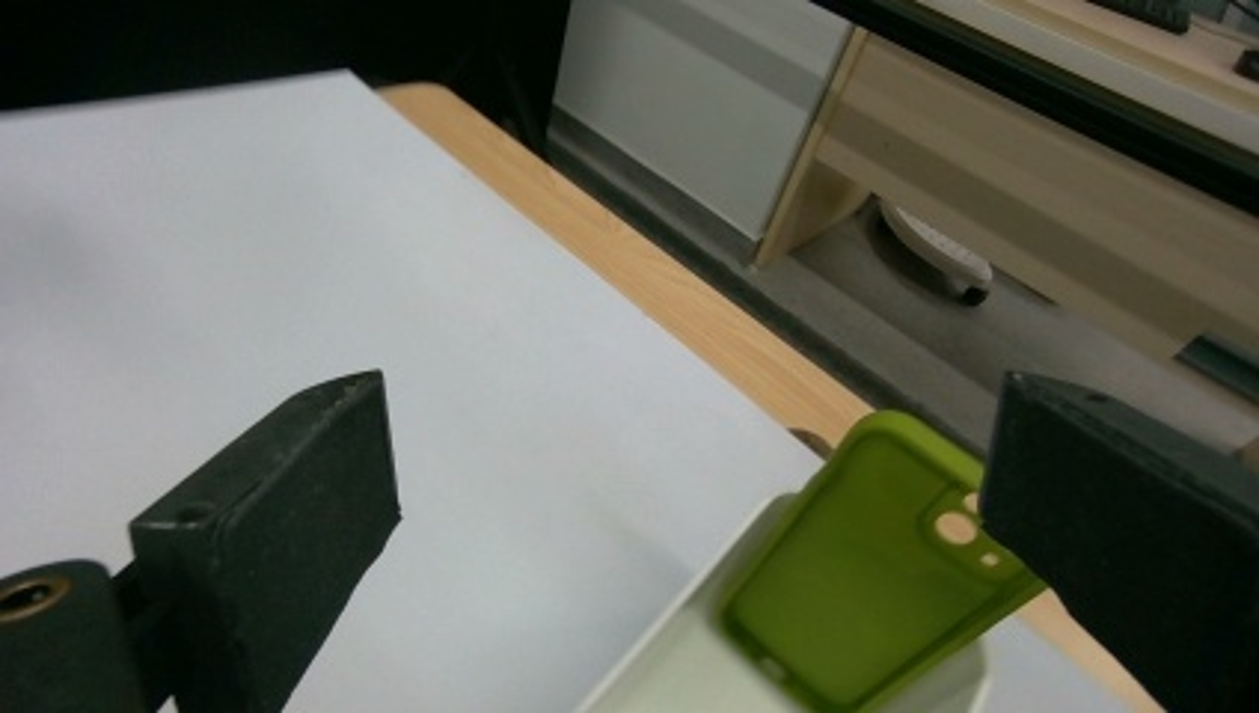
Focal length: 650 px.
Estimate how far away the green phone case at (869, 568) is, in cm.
24.1
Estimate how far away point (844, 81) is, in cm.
135.3
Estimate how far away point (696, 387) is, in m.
0.425
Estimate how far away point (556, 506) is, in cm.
34.0
